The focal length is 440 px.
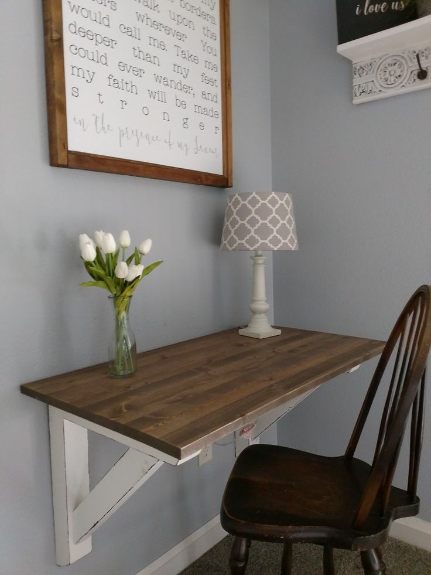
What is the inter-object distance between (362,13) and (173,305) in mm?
1165

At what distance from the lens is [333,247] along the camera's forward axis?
1748 millimetres

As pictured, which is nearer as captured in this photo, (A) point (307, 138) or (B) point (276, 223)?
(B) point (276, 223)

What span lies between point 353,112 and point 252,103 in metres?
0.40

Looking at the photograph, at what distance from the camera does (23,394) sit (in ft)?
3.50

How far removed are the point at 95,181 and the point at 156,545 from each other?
1.15 meters

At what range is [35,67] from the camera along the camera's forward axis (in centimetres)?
109

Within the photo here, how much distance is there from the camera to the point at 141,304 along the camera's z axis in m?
1.37

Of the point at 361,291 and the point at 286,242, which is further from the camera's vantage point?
the point at 361,291

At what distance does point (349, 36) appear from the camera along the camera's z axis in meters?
1.52

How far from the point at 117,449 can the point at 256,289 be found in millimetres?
680

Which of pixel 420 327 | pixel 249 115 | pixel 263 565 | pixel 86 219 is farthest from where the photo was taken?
pixel 249 115

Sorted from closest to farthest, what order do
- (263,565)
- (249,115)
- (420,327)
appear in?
(420,327)
(263,565)
(249,115)

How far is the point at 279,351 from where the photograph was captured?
1318mm

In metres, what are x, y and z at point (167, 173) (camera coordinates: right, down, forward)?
(-0.15, -0.36, 1.39)

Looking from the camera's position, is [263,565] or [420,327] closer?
[420,327]

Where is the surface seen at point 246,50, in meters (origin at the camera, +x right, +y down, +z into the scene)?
(0.12, -0.94, 1.75)

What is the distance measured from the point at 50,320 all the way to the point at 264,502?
68 cm

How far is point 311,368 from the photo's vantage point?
3.73 feet

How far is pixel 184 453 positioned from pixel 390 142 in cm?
135

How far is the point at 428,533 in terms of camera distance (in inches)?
62.1

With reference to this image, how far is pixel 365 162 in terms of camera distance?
1.65 metres

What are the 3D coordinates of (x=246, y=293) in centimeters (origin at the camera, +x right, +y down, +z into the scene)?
(12, 3, 179)
